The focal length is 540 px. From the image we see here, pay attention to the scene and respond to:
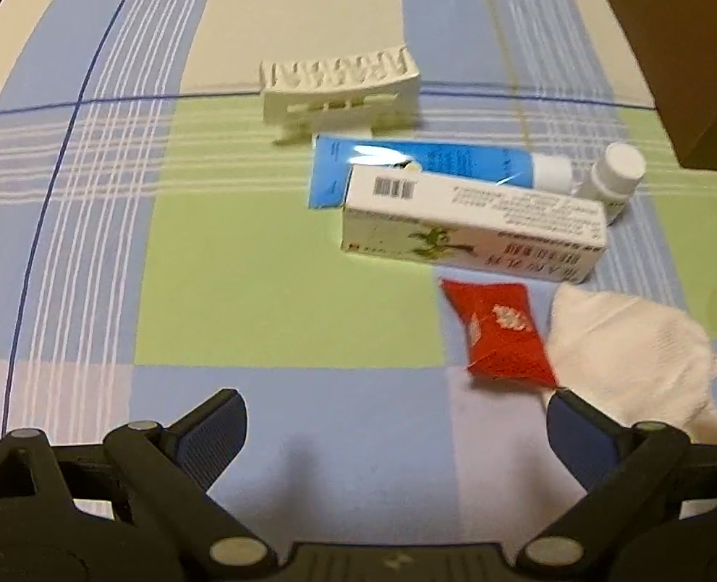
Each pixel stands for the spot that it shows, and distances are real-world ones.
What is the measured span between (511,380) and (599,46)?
0.272m

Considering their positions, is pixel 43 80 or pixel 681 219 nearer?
pixel 681 219

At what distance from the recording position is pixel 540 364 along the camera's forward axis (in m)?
0.217

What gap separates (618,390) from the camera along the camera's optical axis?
20.8 centimetres

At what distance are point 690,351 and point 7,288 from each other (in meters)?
0.337

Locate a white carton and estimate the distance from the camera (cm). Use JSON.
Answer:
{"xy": [470, 232], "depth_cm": 24.2}

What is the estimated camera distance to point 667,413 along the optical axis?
184 mm

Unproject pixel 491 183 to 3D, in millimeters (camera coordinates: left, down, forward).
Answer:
(-62, -50, 245)

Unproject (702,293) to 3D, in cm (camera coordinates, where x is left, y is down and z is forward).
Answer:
(-19.9, 0.3, 26.8)

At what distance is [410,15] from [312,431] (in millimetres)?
288

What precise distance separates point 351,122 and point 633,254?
0.583ft

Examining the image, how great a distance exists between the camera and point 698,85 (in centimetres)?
27.3

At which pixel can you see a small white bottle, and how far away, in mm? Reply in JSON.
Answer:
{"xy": [611, 177], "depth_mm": 250}

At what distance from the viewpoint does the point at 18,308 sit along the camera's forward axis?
0.820 ft

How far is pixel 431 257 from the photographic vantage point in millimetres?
265

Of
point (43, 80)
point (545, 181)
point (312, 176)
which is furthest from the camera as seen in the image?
point (43, 80)

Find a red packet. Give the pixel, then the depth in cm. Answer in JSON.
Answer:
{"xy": [499, 340], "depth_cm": 22.1}

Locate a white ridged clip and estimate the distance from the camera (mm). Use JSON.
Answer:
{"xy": [338, 87], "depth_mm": 267}

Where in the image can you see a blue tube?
[433, 165]

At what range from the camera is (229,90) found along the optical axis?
1.030 feet

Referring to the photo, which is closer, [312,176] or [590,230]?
[590,230]

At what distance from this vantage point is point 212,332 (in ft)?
0.825

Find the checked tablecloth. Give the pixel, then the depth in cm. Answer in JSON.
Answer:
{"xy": [266, 279], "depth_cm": 26.4}
